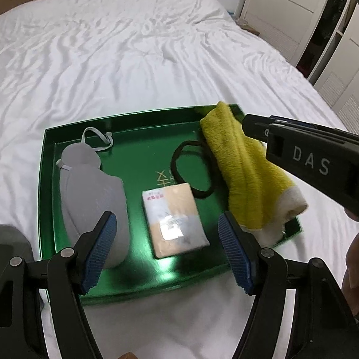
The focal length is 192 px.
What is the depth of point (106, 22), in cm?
51.6
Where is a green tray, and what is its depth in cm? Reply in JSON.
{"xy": [140, 144], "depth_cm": 25.8}
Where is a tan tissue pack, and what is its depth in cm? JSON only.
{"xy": [176, 219], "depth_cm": 19.0}
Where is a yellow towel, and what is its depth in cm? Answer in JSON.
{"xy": [244, 171], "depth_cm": 20.7}
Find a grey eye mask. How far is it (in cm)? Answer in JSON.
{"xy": [94, 196], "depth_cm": 17.0}
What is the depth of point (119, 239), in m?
0.160
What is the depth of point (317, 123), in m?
0.351
